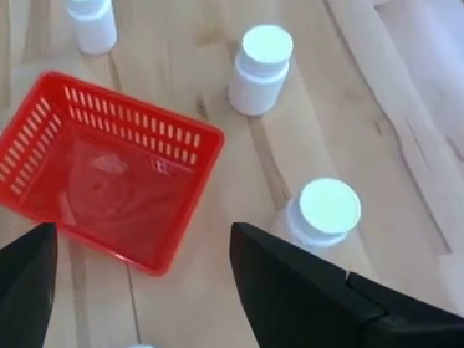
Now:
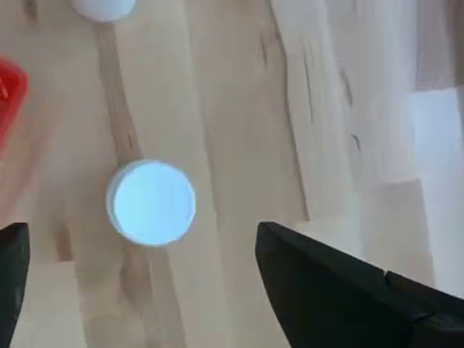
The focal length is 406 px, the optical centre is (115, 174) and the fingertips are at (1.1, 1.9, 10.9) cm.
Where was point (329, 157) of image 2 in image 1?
[455, 202]
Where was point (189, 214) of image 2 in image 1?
[355, 218]
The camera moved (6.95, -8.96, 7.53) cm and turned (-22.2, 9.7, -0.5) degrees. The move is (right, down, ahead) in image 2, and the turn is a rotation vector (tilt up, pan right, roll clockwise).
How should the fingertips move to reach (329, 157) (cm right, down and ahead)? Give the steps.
Same point in image 1: (455, 202)
Lens distortion: small
Corrected for the turn = (455, 202) rotated by (22.2, -9.7, 0.5) degrees = (364, 49)
Disparity in y = 49 - 157 = -108 px
Pixels from centre = 49 - 174 = -125 px
Depth = (focal length · move down - pixels from centre · move ahead) / disparity = (406 · (-8.96) - (-125) · 7.53) / (-108) = (-3637.76 - (-941.25)) / (-108) = -2696.51 / (-108) = 25.0 cm
Right of the camera = (x - centre x) · depth / focal length = (329 - 115) · 25.0 / 406 = 13.2 cm
Down from the camera = (y - centre y) · depth / focal length = (157 - 174) · 25.0 / 406 = -1.0 cm
Offset = (right, down, depth) - fingertips = (13.2, -1.0, 25.0) - (1.1, 1.9, 10.9) = (12.1, -2.9, 14.1) cm
Between the fingers? no
